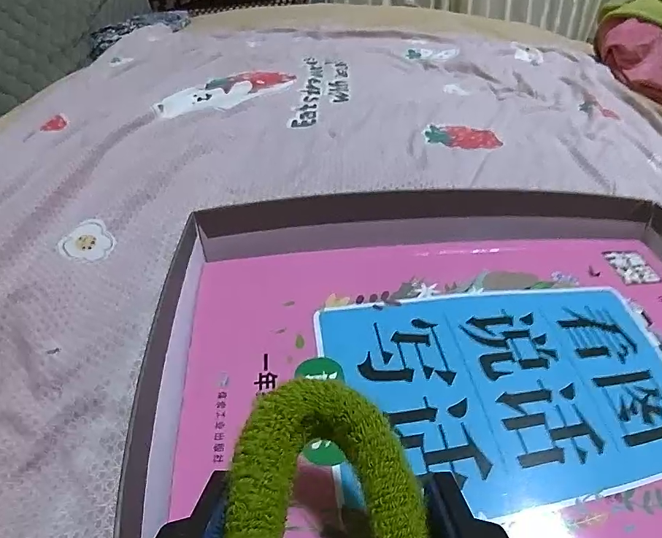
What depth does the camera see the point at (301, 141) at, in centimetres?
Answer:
37.2
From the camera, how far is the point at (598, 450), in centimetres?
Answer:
13.9
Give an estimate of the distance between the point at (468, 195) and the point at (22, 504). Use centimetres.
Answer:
27.1
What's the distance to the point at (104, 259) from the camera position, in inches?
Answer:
9.6
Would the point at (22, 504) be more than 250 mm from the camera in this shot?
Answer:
nope
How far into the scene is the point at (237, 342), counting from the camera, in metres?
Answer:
0.194
